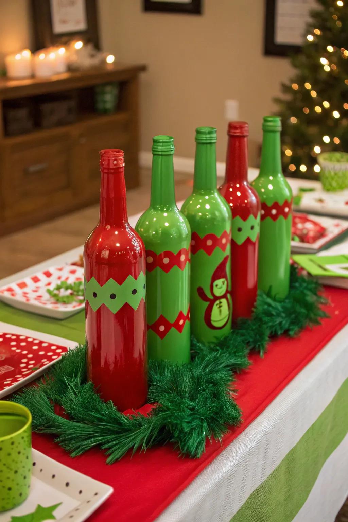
Is the glossy painted bottle seen at (x=115, y=295) less than 2 meters out from the lens?
yes

Distance of the green glass bottle seen at (x=167, y=261) from the lens (meters)? Round it.
1.2 meters

distance camera the green tinsel garland seen at (x=168, y=386)
Give it in meters. Round it.
1.2 meters

